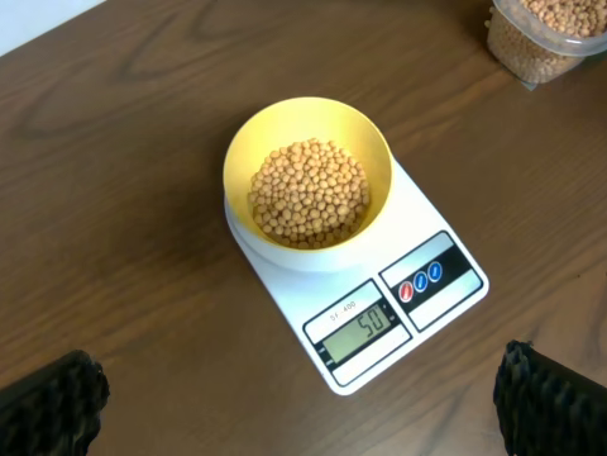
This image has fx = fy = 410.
Q: Suppose you drive the end effector forward by 160mm. Would you still come up short of the bowl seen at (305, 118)?
A: yes
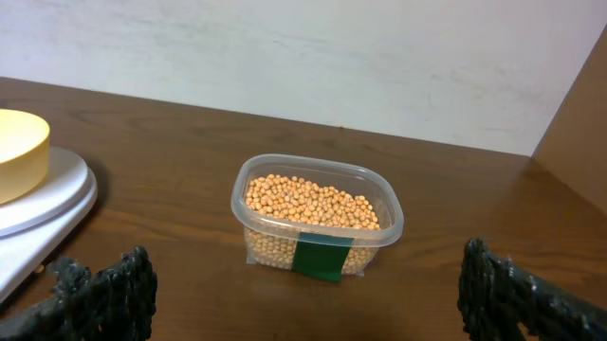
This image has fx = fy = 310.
Q: Suppose you drive the end effector forward by 300mm. Would you still come up short of the green label?
A: no
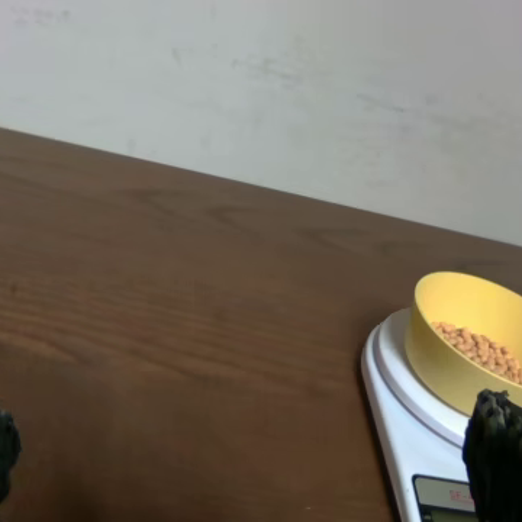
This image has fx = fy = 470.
Q: Suppose you drive the end effector forward by 300mm. Would you still come up short of the white scale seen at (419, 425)?
A: no
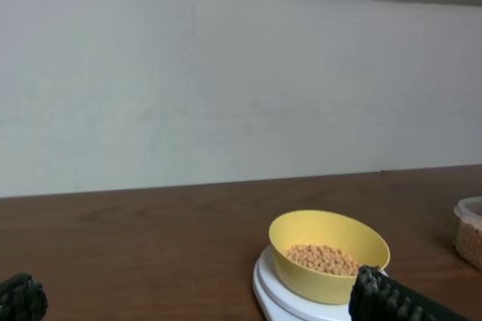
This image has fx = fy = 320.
Q: Suppose you drive the end effector forward by 140mm. Would you still come up short of the yellow-green bowl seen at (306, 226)?
A: yes
